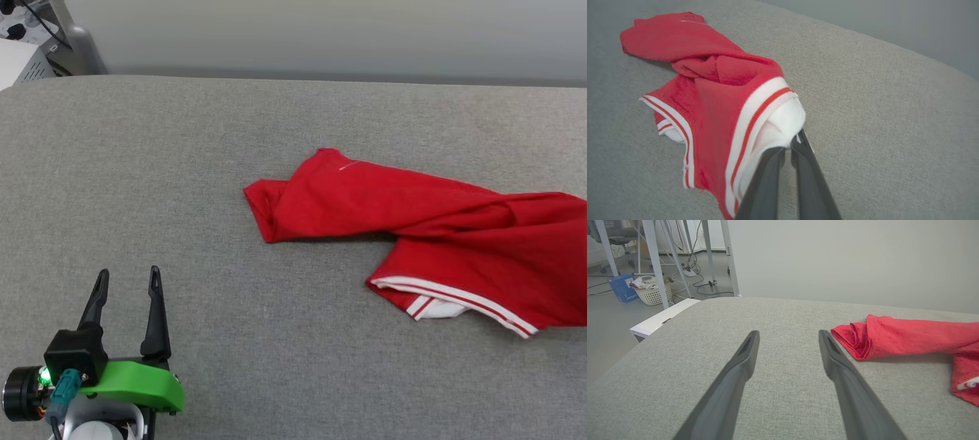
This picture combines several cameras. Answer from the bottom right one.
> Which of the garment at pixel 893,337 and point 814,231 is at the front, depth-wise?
I'd say the garment at pixel 893,337.
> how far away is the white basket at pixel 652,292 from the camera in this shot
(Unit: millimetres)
Somewhere near 1097 mm.
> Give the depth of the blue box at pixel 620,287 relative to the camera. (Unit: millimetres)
The camera is 1117 mm from the blue box at pixel 620,287.
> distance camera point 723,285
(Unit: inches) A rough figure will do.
About 59 in from the camera.
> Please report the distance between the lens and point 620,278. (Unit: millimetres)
1123 mm.
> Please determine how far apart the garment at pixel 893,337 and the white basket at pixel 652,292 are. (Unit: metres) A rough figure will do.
Looks like 1.47 m.
